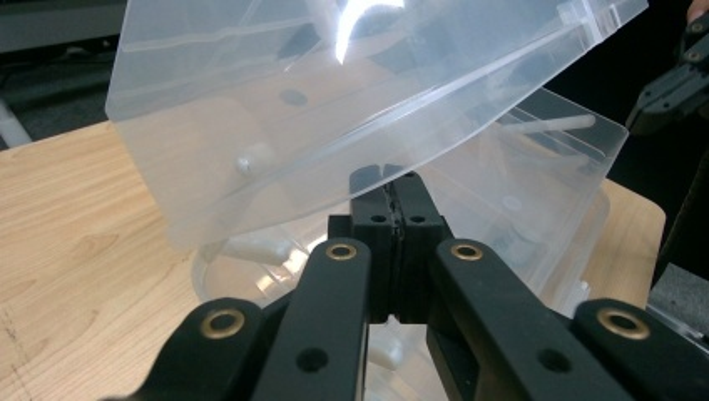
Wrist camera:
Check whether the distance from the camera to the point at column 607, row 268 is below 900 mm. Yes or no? yes
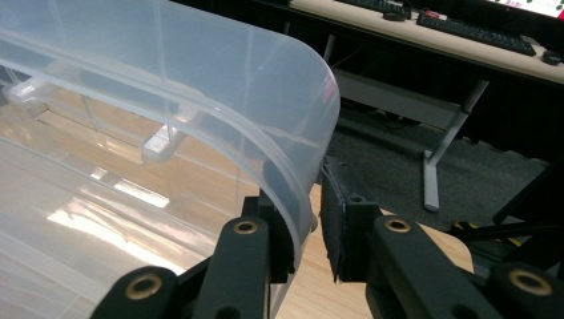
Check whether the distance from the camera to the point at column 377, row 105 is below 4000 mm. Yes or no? yes
